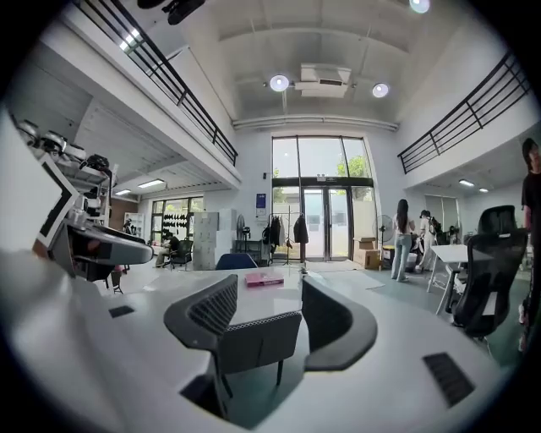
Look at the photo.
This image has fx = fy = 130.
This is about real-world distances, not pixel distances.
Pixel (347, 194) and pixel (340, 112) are 3.06 m apart.
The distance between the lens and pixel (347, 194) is 3.93 m.
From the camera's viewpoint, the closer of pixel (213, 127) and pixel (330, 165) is pixel (213, 127).
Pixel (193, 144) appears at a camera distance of 1.92 m.
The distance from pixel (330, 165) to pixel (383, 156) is 2.08 m.
